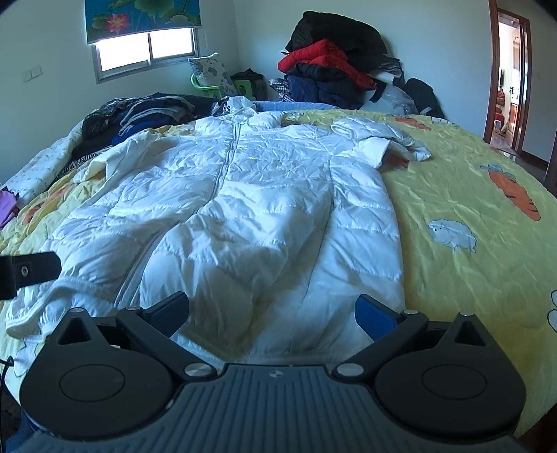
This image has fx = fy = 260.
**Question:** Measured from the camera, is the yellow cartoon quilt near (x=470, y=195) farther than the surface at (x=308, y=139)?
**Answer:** nope

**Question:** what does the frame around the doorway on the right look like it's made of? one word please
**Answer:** wood

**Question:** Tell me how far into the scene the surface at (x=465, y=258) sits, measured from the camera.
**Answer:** It's roughly 238 millimetres from the lens.

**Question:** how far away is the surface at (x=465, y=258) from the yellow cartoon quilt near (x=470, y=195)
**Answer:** That's roughly 177 millimetres.

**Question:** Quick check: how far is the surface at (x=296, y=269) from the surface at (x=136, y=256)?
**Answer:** Estimated: 137 millimetres.

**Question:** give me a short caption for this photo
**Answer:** puffy jacket laid out on a bed

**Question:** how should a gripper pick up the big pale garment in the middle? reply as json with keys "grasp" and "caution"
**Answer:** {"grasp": "pinch a fold of the padded fabric near an edge and lift slowly", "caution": "it's soft and floppy, so don't let it snag or drag the bedding along"}

